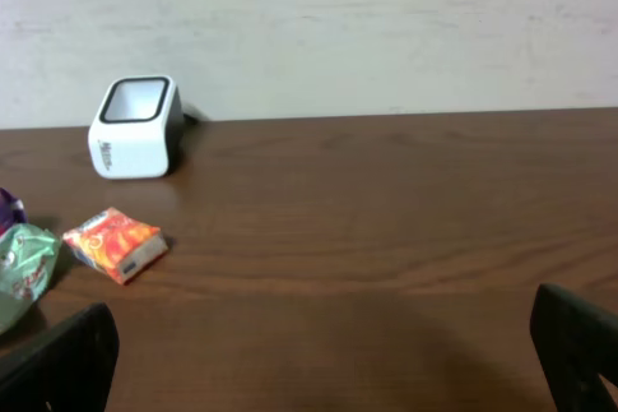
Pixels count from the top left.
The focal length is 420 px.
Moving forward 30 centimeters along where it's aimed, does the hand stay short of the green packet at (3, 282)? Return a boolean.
False

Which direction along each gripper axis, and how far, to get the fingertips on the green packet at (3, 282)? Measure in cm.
left 23.1; down 12.4; forward 17.2

